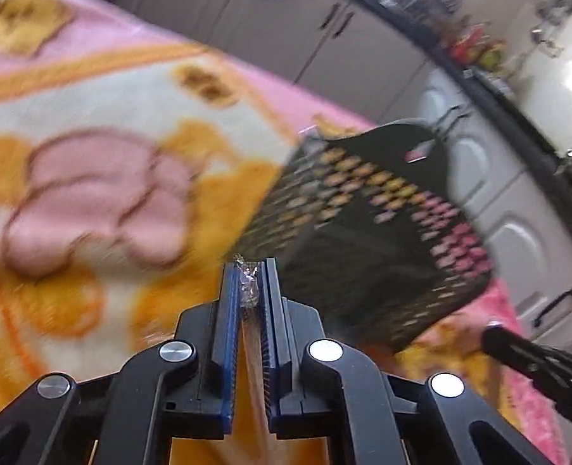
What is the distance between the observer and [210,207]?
1.069ft

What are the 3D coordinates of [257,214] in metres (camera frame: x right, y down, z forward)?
(-0.020, -0.013, 0.273)

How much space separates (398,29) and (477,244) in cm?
138.1

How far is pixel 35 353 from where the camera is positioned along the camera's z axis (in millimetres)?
172

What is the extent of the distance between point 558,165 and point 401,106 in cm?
70.6

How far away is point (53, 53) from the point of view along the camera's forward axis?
0.334 metres

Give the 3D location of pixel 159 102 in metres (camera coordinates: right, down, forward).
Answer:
(-0.133, -0.136, 0.383)

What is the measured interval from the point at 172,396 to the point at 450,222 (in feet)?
0.990

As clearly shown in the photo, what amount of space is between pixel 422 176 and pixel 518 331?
37.6cm

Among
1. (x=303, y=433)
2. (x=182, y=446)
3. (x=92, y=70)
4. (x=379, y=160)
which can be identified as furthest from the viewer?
(x=92, y=70)

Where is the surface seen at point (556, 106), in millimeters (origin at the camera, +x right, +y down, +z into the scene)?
(1226, -505, 1367)

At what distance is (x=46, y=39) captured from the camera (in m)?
0.342

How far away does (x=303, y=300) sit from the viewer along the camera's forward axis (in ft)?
0.831

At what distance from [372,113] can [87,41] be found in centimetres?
141.7

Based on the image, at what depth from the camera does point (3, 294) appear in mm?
179

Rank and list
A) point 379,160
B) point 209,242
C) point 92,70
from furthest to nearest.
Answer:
point 92,70, point 209,242, point 379,160

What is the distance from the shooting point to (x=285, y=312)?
98 millimetres

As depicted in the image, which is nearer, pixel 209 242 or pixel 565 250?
pixel 209 242

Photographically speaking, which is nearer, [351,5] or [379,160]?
[379,160]

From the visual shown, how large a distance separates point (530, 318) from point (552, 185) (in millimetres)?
298

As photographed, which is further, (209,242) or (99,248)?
(209,242)

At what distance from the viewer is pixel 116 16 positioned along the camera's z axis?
1.480ft

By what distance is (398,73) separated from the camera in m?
1.500
